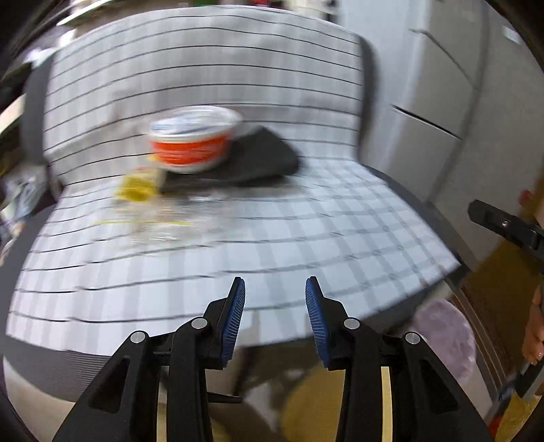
pixel (x=230, y=261) depth ... 201 mm.
distance camera to pixel (x=129, y=159) ... 315 mm.
direct distance pixel (x=248, y=124)–pixel (x=312, y=218) ... 239 mm.
pixel (x=248, y=124) camera depth ... 374 mm.
deeper of pixel (x=348, y=294) and pixel (x=115, y=113) ... Pixel (x=115, y=113).
